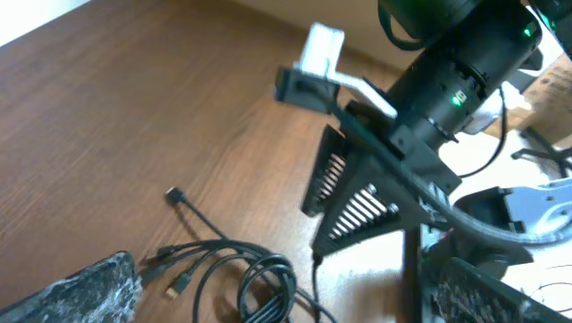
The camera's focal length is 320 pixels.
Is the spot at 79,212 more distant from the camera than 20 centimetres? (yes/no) yes
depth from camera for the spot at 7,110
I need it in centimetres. ~45.8 centimetres
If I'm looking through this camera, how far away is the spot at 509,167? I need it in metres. ~2.232 metres
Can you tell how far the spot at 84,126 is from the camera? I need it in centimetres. ~47.3 centimetres
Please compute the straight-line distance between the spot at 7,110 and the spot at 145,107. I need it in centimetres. ~18.2 centimetres
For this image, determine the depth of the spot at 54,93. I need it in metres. ~0.497 metres
